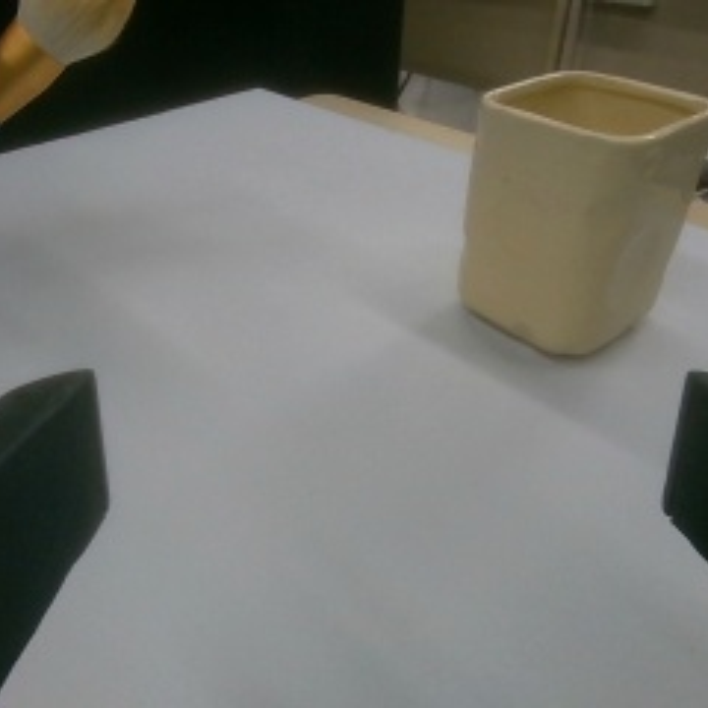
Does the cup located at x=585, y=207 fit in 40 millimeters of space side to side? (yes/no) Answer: No.
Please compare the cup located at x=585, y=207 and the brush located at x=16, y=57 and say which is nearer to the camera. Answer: The cup.
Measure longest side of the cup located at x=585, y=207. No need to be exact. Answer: 136 millimeters.
